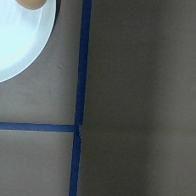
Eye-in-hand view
- point (x=75, y=37) or point (x=126, y=178) nearer camera: point (x=75, y=37)
- point (x=50, y=160) camera depth: 49 centimeters
- 3D distance between point (x=192, y=65) and point (x=126, y=178): 16 centimeters
- camera-to-point (x=119, y=91) distance: 46 centimeters
- point (x=193, y=35) depth estimate: 44 centimeters
- point (x=192, y=65) camera range: 45 centimeters
